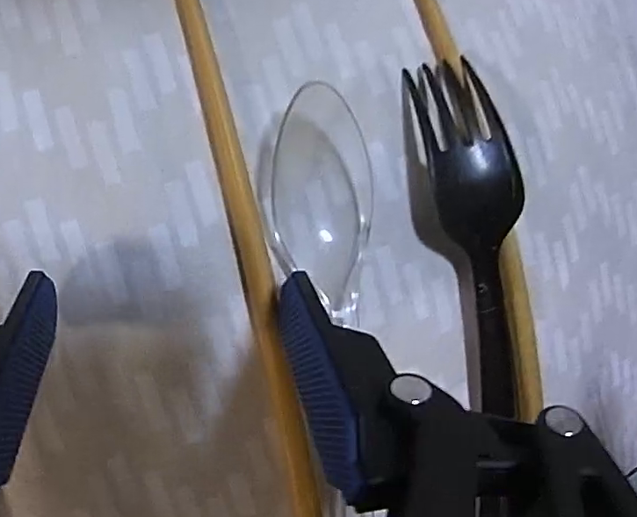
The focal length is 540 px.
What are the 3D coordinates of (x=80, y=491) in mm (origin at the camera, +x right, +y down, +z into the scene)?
(-57, 64, 124)

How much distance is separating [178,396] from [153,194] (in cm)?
5.1

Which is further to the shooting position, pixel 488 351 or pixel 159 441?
pixel 488 351

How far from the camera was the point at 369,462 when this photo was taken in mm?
78

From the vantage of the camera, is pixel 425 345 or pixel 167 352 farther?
pixel 425 345

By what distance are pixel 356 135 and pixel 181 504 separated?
0.109 metres

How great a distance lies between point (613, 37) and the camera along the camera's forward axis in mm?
178

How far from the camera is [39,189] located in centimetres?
11.6

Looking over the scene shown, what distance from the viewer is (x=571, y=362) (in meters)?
0.173

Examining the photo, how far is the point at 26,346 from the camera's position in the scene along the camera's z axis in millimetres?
92

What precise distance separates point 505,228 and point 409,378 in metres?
0.071

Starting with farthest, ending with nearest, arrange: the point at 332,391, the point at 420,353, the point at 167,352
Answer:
1. the point at 420,353
2. the point at 167,352
3. the point at 332,391

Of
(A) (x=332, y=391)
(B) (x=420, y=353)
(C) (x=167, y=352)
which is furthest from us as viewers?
(B) (x=420, y=353)

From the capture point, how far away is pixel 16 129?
4.47 inches

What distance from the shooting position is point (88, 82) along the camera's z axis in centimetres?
11.9

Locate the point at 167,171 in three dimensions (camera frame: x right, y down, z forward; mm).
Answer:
(-37, -21, 126)

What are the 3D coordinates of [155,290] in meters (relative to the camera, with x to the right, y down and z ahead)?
(-0.039, 0.008, 0.127)

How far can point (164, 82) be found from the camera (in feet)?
0.409

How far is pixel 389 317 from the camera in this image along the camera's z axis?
0.148m

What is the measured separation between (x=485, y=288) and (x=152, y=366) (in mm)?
92

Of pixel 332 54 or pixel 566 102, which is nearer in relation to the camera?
pixel 332 54

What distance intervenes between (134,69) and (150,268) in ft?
0.163

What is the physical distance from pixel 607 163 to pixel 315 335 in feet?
0.449
